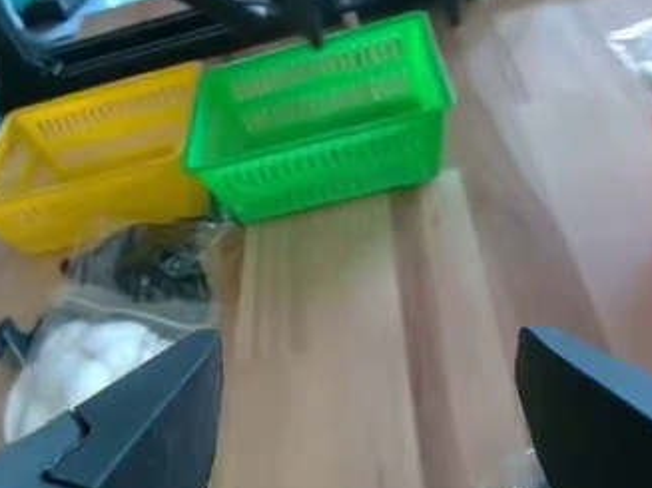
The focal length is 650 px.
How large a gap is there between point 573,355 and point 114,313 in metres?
0.288

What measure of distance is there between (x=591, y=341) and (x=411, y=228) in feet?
0.376

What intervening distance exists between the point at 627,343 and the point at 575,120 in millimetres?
161

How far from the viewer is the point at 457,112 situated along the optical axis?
16.53 inches

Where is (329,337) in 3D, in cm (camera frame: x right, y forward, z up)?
(0.2, 32.0, -4.6)

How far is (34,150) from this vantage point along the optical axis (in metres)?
0.471

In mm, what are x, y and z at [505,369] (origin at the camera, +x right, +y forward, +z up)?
(78, 282, -55)

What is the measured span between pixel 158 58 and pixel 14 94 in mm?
134

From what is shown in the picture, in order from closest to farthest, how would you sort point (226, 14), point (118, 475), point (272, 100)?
point (118, 475), point (272, 100), point (226, 14)

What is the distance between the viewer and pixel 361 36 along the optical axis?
418 mm

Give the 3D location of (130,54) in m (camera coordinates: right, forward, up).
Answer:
(-0.177, 0.580, 0.172)

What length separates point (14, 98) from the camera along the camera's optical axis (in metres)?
0.575

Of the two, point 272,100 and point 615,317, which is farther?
point 272,100

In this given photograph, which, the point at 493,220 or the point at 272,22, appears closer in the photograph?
the point at 493,220

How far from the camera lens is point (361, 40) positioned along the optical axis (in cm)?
41.9

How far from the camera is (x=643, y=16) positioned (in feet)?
1.440

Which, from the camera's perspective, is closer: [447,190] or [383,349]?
[383,349]

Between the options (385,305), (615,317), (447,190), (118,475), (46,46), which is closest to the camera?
(118,475)

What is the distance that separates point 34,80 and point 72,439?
587mm

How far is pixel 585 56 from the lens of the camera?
1.399 ft

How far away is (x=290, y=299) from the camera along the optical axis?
1.127ft

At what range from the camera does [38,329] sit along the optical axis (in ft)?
1.128

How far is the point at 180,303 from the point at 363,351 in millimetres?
104
